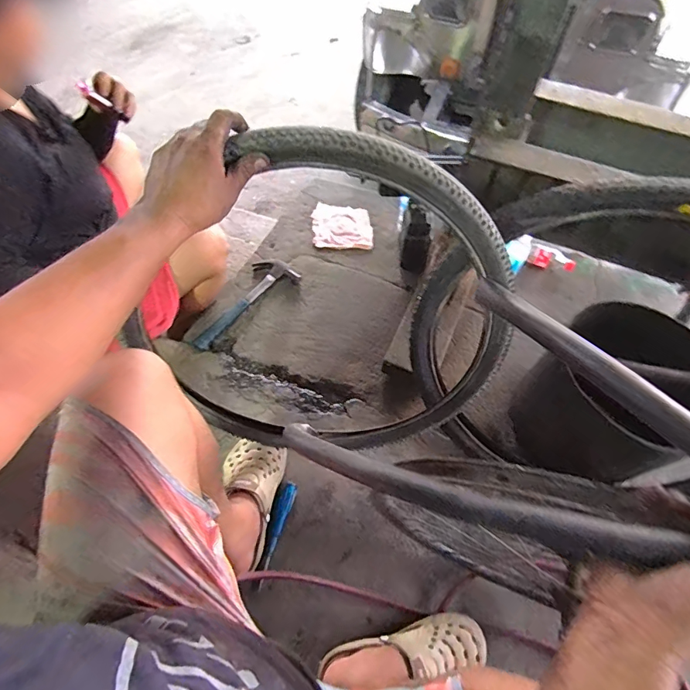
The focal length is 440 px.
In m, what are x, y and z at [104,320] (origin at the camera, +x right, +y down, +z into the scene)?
(-0.232, -0.024, 0.427)

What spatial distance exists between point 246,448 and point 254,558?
0.211 metres

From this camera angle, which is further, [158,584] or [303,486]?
[303,486]

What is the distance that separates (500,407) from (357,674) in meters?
0.642

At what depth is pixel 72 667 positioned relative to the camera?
259 millimetres

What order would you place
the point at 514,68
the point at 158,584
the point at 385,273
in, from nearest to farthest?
the point at 158,584 < the point at 514,68 < the point at 385,273

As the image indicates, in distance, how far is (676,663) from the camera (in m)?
0.304

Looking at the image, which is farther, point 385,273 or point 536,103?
point 385,273

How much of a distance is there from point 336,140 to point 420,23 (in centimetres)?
220.0

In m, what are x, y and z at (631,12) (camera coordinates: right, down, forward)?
(1.199, -1.393, 1.821)

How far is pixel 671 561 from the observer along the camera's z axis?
12.97 inches

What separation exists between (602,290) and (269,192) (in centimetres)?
202.3

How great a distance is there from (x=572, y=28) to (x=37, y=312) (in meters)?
2.384

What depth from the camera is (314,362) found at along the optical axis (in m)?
1.110

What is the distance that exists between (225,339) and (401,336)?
449 mm

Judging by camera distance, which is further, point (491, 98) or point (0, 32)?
point (0, 32)

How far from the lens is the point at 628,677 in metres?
0.310

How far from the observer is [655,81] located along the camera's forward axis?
1.985 metres

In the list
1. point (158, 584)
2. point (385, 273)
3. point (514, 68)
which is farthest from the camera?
point (385, 273)

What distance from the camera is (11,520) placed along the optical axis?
94.0 centimetres

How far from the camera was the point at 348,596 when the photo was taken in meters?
0.858

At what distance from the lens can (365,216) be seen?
4.510 ft

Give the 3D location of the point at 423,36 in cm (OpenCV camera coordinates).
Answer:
(40.4, -159.4, 224.8)
